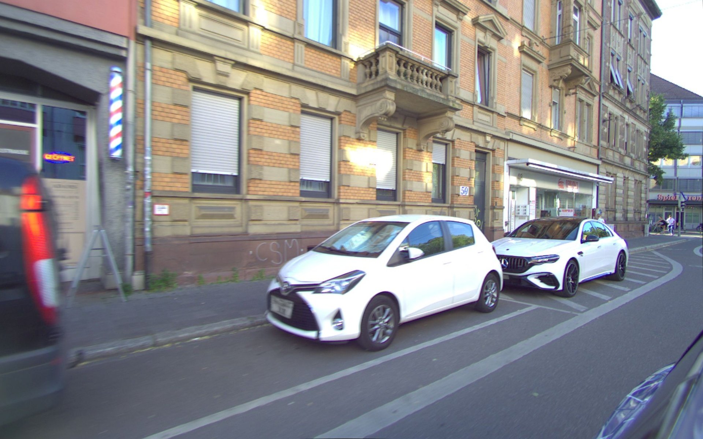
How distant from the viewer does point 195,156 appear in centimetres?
723

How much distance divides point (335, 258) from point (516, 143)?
13.0 m

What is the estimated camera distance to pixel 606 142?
71.0ft

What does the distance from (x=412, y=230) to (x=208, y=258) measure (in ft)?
15.8

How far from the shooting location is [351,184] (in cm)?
945

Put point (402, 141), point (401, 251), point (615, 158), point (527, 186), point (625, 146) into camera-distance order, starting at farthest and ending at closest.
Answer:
1. point (625, 146)
2. point (615, 158)
3. point (527, 186)
4. point (402, 141)
5. point (401, 251)

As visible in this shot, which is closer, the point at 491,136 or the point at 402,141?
the point at 402,141

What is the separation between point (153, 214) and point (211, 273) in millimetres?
1502

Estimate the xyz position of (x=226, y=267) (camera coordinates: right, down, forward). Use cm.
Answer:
(-250, 104, 753)

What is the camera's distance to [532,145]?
15.6 meters

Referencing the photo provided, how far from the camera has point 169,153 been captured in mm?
6686

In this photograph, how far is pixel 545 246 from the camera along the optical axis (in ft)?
23.1

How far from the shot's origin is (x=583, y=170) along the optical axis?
17086 millimetres

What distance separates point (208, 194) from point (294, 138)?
231 cm

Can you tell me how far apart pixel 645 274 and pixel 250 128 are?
404 inches

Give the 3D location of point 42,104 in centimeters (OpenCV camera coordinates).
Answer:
(-533, -187, 637)

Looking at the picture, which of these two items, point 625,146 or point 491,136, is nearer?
point 491,136

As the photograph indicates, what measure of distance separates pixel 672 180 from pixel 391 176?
55.6 metres

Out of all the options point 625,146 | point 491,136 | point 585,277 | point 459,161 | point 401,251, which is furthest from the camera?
point 625,146

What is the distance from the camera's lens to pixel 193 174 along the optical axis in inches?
294

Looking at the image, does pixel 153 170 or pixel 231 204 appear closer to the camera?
pixel 153 170

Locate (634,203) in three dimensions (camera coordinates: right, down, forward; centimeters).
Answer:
(2052, -80, 2594)

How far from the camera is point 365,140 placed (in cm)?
972
